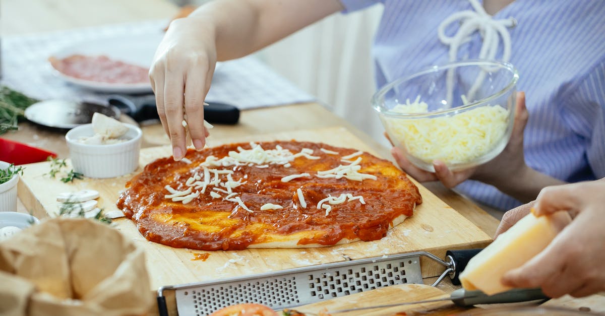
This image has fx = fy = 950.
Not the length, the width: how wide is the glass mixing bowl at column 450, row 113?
The estimated width of the glass mixing bowl at column 450, row 113 is 5.6 in.
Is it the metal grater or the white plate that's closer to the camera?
Of the two, the metal grater and the white plate, the one nearest the camera is the metal grater.
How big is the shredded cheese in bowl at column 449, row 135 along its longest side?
The longest side of the shredded cheese in bowl at column 449, row 135 is approximately 4.9 in.
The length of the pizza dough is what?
From one end to the other, the pizza dough is roughly 11.9 in.
